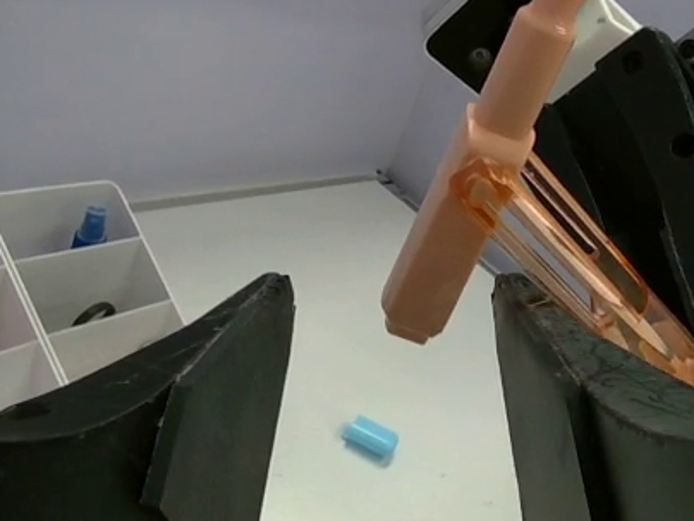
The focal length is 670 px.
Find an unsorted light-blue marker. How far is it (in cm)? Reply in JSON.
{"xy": [371, 437], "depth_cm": 55.1}
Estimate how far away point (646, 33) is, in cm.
19.9
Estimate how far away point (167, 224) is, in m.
0.719
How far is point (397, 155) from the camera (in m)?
1.053
